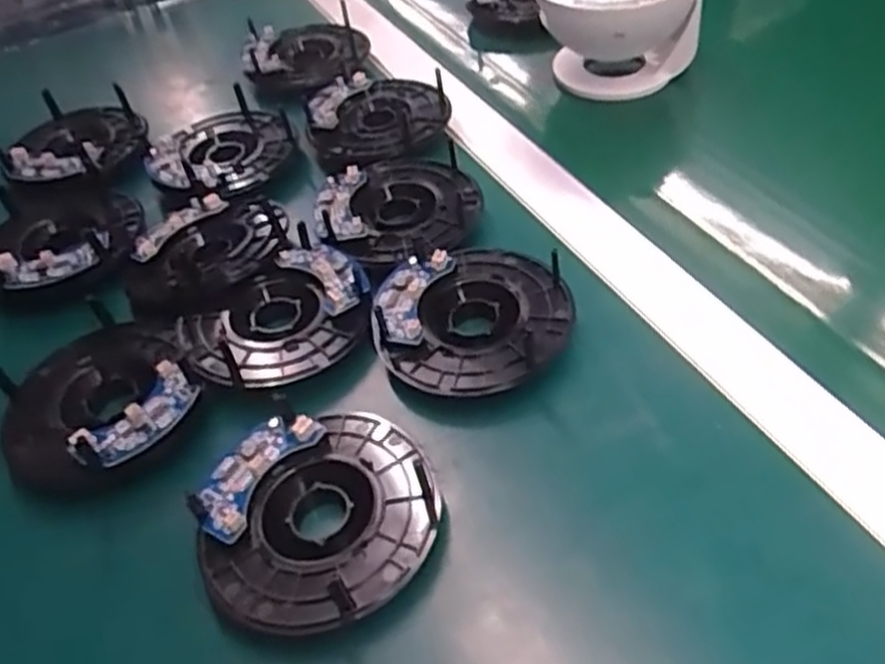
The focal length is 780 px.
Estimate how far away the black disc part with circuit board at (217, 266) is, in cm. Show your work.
Edges: (129, 303), (283, 206)
Real size ~ 10.5 cm
Apparent size = sqrt((283 - 129)**2 + (303 - 206)**2) = 182 px
Distance from the camera = focal length * real size / apparent size = 780 * 10.5 / 182 = 45.0 cm
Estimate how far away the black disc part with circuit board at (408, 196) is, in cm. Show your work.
Edges: (314, 231), (481, 189)
Real size ~ 10.4 cm
Apparent size = sqrt((481 - 314)**2 + (231 - 189)**2) = 172 px
Distance from the camera = focal length * real size / apparent size = 780 * 10.4 / 172 = 47.2 cm
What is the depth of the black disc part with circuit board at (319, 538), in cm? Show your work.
Edges: (231, 623), (417, 444)
Real size ~ 11.0 cm
Apparent size = sqrt((417 - 231)**2 + (623 - 444)**2) = 258 px
Distance from the camera = focal length * real size / apparent size = 780 * 11.0 / 258 = 33.3 cm
